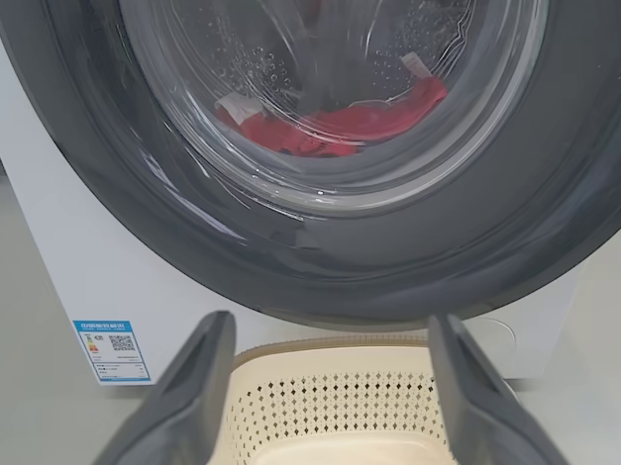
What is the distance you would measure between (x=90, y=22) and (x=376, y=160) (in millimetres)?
249

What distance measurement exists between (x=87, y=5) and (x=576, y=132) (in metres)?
0.374

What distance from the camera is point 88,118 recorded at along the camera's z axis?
0.397m

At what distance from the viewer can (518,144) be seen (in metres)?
0.381

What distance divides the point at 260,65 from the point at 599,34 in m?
0.271

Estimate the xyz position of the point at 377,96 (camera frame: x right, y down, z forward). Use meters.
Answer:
(0.062, -0.123, 0.453)

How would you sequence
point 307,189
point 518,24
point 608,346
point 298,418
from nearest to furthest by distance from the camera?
1. point 518,24
2. point 307,189
3. point 298,418
4. point 608,346

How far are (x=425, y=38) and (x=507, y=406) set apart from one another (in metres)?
0.399

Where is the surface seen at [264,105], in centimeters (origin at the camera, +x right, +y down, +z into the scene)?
(-4.2, -11.7, 46.9)

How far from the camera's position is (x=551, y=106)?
364 mm

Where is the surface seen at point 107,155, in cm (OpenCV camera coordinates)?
(-16.4, -6.1, 41.0)

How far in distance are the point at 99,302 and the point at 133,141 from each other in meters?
0.205

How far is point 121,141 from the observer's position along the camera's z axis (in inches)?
16.04

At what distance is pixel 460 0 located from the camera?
1.282 ft

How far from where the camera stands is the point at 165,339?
0.549 m

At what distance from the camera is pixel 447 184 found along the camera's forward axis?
1.327 feet

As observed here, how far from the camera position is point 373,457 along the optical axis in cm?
52.4

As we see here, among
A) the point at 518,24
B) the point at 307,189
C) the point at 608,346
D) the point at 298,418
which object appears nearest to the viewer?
the point at 518,24

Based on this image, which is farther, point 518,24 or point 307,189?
point 307,189

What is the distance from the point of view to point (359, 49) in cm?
43.4

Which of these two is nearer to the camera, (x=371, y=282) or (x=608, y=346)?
(x=371, y=282)

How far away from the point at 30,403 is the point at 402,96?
57.8 centimetres

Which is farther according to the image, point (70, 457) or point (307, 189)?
point (70, 457)
